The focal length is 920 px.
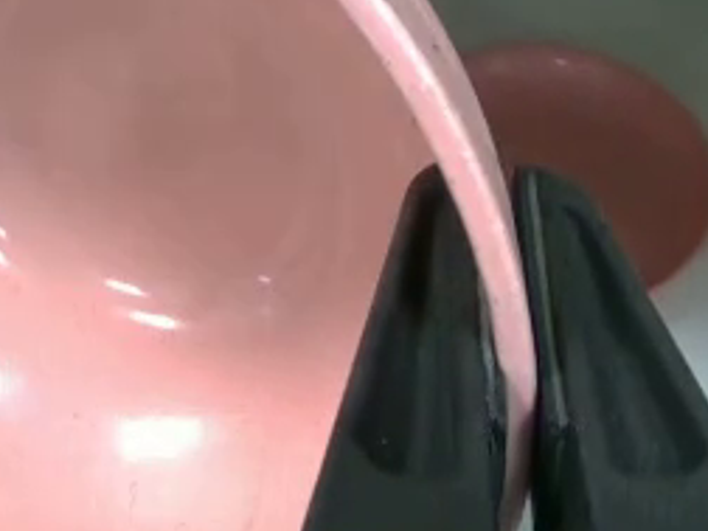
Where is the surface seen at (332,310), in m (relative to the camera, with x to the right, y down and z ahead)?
(-0.003, 0.007, 0.157)

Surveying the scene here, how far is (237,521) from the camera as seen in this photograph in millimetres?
167

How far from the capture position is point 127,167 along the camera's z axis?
166 millimetres

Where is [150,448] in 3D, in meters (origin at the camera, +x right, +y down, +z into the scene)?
(-0.038, 0.034, 0.178)

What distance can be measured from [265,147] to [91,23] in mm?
36

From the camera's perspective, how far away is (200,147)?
15.9 cm

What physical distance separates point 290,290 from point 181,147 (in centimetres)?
3.1

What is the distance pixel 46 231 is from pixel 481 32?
38.2 cm

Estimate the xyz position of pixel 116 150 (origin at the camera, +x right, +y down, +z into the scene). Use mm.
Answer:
(-42, -20, 165)

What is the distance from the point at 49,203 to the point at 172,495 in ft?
0.191

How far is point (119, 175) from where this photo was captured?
0.167 m

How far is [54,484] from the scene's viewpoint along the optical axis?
17.8 centimetres

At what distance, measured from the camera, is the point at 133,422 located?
17.9cm

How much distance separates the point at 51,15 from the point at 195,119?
29 millimetres

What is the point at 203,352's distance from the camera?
0.174 meters

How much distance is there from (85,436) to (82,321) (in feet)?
0.071

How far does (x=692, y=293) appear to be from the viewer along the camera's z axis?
37.7 centimetres

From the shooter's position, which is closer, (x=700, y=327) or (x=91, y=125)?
(x=91, y=125)

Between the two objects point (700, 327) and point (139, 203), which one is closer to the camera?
point (139, 203)

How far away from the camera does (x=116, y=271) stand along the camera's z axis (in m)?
0.175
